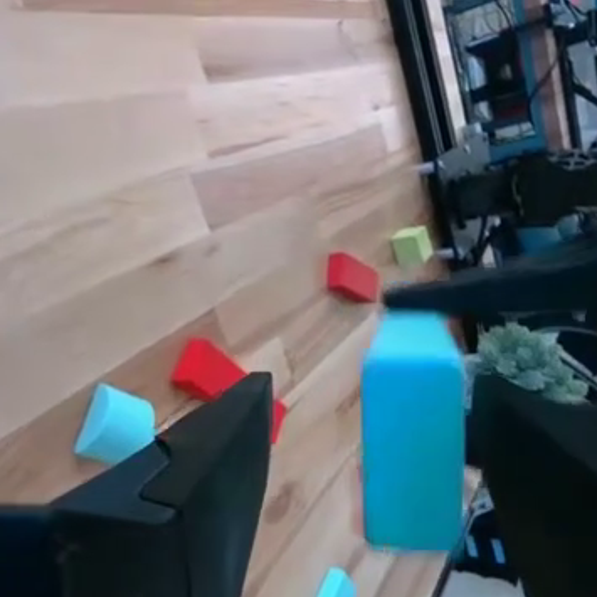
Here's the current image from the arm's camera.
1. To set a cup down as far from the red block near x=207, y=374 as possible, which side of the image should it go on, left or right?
right
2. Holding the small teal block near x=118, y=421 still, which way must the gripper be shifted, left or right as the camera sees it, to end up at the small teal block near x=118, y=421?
left
